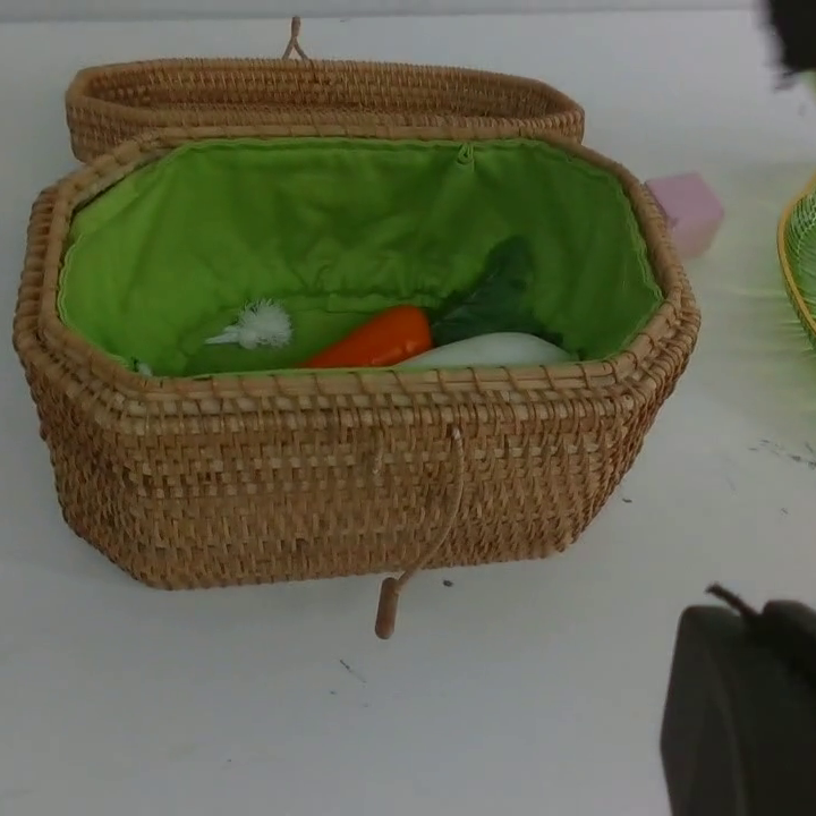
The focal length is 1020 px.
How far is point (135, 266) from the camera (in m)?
0.464
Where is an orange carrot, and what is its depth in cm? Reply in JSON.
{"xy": [373, 339], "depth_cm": 48.7}
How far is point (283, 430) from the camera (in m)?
0.353
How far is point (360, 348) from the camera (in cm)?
48.4
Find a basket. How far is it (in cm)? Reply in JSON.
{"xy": [351, 476], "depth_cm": 37.2}
